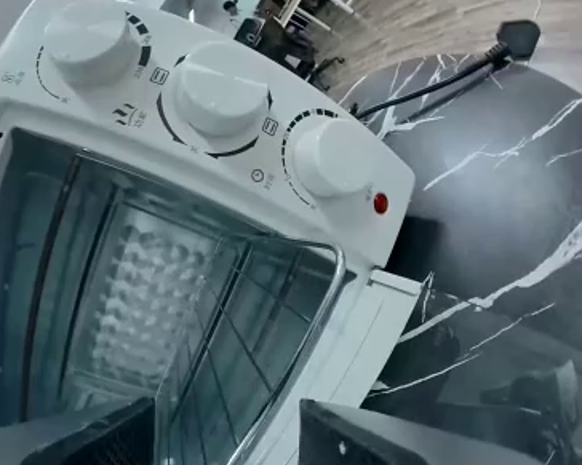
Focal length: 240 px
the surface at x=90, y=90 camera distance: 3.0 inches
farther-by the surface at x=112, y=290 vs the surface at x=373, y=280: 4.7 inches
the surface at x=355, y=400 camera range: 4.7 inches
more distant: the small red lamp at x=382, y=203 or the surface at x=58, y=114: The small red lamp at x=382, y=203
